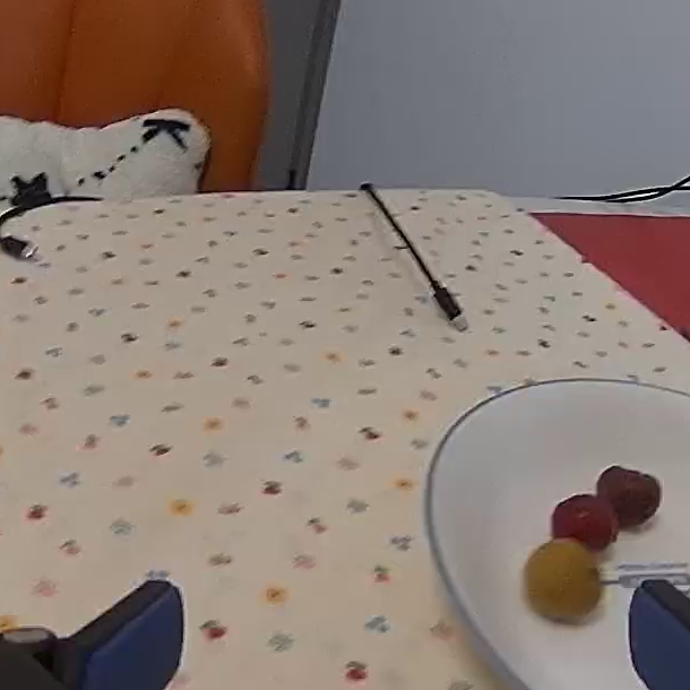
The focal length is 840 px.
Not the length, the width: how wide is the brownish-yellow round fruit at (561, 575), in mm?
Somewhere near 26 mm.
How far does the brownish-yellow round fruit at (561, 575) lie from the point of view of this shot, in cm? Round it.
That's 27 cm.
